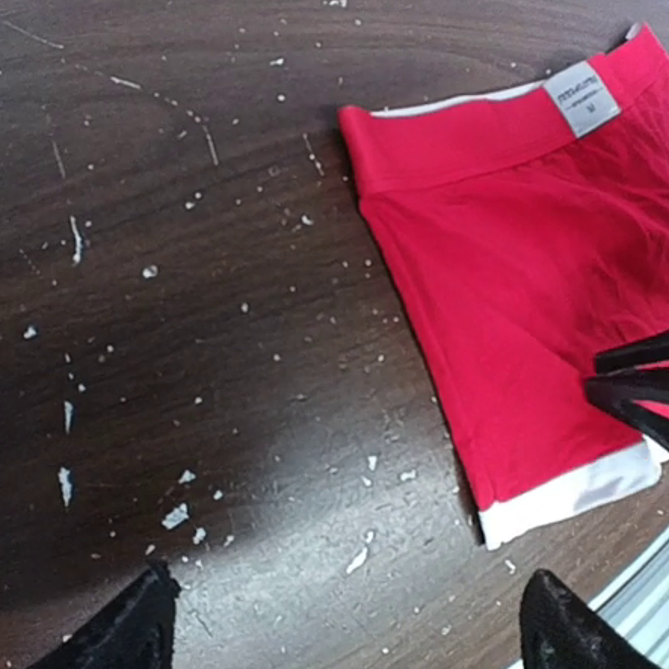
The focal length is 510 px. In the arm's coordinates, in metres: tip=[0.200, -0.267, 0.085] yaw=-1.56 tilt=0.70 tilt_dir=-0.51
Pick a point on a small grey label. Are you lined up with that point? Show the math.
Small grey label: pixel (582, 98)
Going straight down, the gripper lands at: (264, 526)
Offset right in the image ≈ 0.161 m
Offset up in the image ≈ 0.203 m
Image right, in the arm's axes = (cos(yaw), sin(yaw)) = (cos(-1.56), sin(-1.56)) = (0.011, -1.000)
Image up, in the arm's axes = (-sin(yaw), cos(yaw)) = (1.000, 0.011)
Move = offset right × image right + offset up × image up = 0.161 × (0.011, -1.000) + 0.203 × (1.000, 0.011) = (0.205, -0.159) m
New position = tip + move = (0.200, -0.267) + (0.205, -0.159) = (0.405, -0.426) m
Distance to move = √(0.205² + (-0.159)²) = 0.259 m
Lined up (within 0.02 m)? 0.259 ≥ 0.02, so no
